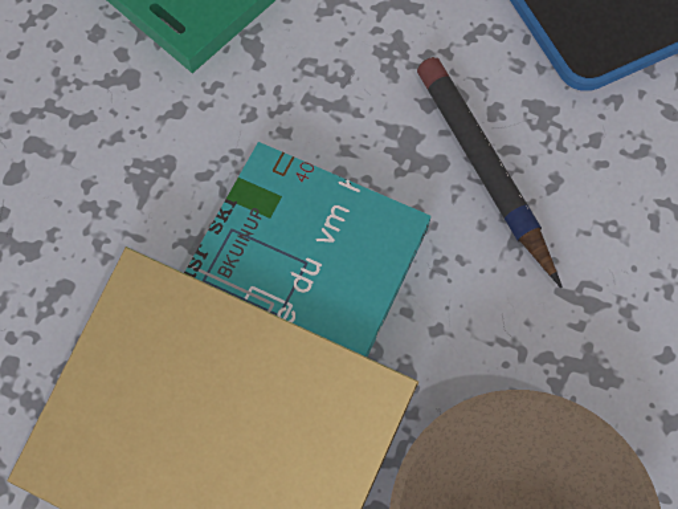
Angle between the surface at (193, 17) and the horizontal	0 degrees
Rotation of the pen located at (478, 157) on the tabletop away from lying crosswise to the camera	64 degrees
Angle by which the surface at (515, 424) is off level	47 degrees
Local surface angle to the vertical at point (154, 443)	79 degrees
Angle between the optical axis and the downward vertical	21 degrees
